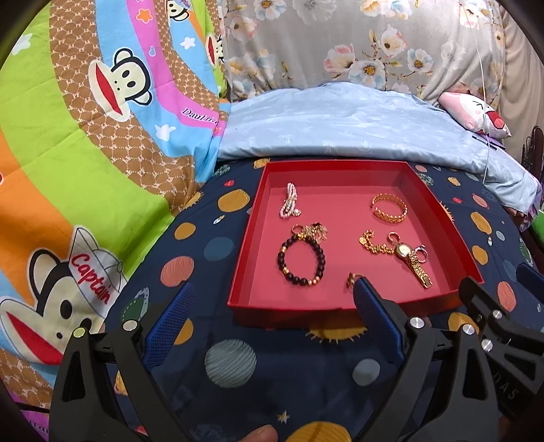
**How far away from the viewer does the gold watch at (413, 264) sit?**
19.9 cm.

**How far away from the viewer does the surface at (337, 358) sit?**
14.8 cm.

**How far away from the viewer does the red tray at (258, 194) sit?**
26.9 cm.

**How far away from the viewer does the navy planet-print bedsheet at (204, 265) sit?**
24.7 cm.

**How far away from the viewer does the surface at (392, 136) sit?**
44.3 cm.

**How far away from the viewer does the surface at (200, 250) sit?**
26.7 cm.

